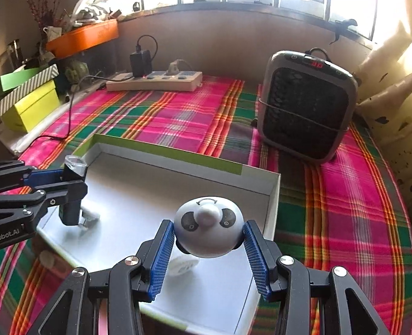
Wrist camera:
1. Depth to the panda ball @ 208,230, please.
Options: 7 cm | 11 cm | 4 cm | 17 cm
11 cm
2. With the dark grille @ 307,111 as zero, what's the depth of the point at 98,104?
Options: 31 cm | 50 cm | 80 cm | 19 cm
19 cm
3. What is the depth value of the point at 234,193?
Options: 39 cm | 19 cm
19 cm
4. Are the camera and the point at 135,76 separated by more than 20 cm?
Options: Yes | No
Yes
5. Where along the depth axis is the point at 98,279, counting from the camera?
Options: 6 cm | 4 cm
6 cm
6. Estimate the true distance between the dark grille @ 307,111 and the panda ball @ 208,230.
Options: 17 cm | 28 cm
17 cm
